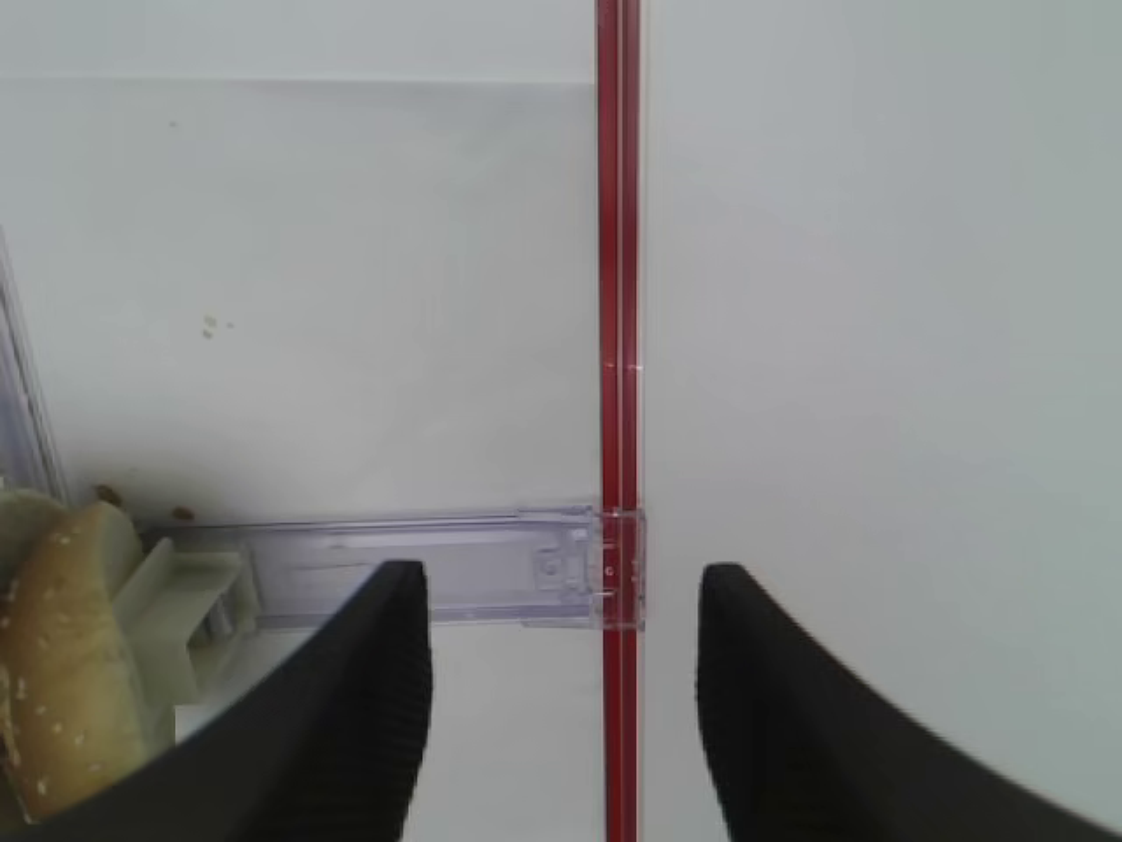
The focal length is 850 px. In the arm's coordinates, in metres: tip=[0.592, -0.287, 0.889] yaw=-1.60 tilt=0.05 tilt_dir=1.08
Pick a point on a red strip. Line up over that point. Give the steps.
Red strip: at (617, 718)
Going straight down, the gripper lands at: (583, 363)
Gap right in the image ≈ 0.006 m
Gap up in the image ≈ 0.015 m (measured in the arm's xy plane; from this camera angle, the point appears below the landing spot)
Image right, in the arm's axes = (cos(yaw), sin(yaw)) = (cos(-1.60), sin(-1.60)) = (-0.029, -1.000)
Image up, in the arm's axes = (-sin(yaw), cos(yaw)) = (1.000, -0.029)
Move = gap right * image right + gap up * image up = 0.006 * (-0.029, -1.000) + 0.015 * (1.000, -0.029) = (0.015, -0.006) m
Target = tip + move = (0.592, -0.287) + (0.015, -0.006) = (0.607, -0.293) m
Length of the move = sqrt(0.015^2 + (-0.006)^2) = 0.016 m
Lined up already (within 0.02 m)? 0.016 < 0.02, so yes
